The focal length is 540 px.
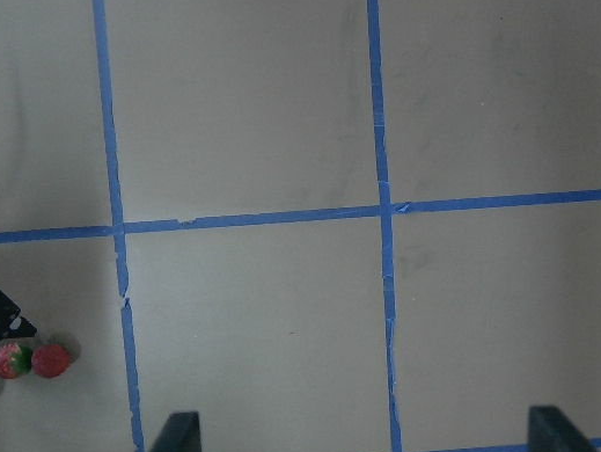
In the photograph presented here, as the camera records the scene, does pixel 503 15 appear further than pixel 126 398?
No

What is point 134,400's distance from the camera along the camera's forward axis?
1.665ft

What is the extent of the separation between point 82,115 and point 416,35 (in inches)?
12.06

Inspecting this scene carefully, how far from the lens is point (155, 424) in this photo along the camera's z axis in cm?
50.9

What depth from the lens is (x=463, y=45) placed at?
1.568 ft

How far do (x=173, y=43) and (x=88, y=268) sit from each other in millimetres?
217

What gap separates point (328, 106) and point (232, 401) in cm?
28.8

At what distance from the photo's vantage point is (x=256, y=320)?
501 millimetres

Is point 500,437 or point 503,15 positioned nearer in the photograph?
point 503,15

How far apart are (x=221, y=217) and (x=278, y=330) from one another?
11.8 centimetres

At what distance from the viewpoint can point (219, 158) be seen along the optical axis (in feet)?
1.605

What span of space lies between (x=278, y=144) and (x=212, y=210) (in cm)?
8.5

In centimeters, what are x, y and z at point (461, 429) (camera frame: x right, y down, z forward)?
(15.3, 19.4, 50.6)

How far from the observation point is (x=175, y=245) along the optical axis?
1.627ft

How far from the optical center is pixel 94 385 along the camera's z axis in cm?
50.7

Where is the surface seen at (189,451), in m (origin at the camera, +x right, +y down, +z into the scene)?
(-0.028, 0.056, 0.135)

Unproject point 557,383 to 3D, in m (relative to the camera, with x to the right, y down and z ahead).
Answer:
(0.244, 0.149, 0.502)

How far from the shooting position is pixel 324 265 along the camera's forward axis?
1.627ft

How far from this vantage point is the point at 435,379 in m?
0.503

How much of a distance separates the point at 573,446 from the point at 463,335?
394mm
